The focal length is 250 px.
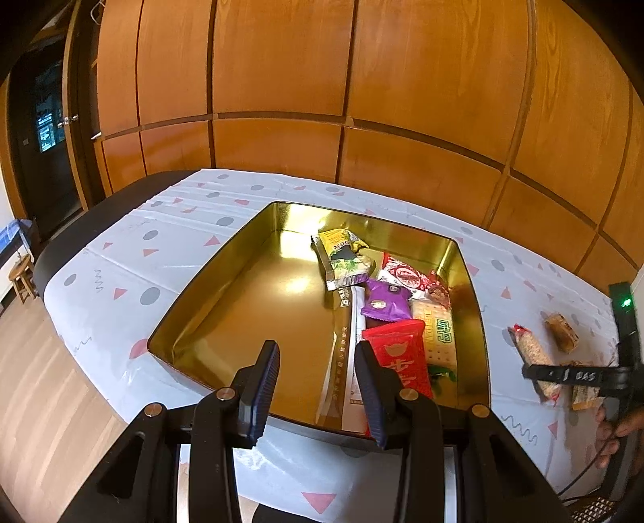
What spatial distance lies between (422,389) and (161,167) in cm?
97.3

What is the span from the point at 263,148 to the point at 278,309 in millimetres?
495

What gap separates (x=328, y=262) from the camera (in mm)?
299

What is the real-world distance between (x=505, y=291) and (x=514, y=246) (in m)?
0.222

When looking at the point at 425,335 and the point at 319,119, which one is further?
the point at 319,119

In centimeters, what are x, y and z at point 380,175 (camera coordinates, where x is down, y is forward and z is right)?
(-24.6, 52.6, 14.7)

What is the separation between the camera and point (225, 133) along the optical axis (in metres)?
0.568

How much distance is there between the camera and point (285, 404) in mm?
190

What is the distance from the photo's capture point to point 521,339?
0.787ft

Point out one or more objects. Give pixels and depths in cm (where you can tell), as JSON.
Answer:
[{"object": "small stool", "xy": [22, 276]}, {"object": "floor", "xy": [40, 402]}, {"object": "wall", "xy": [282, 81], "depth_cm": 43.6}, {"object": "dark door", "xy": [48, 133]}]

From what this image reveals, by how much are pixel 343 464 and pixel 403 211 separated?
1.490ft

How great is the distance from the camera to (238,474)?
0.142m

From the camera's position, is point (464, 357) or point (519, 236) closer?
point (464, 357)

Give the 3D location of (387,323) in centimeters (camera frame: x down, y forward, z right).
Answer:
(4.4, 24.9, 7.3)

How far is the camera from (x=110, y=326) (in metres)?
0.225

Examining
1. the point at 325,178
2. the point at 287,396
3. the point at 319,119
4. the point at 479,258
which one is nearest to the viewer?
the point at 287,396

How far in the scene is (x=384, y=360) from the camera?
19.9 centimetres

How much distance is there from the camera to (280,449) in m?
0.163
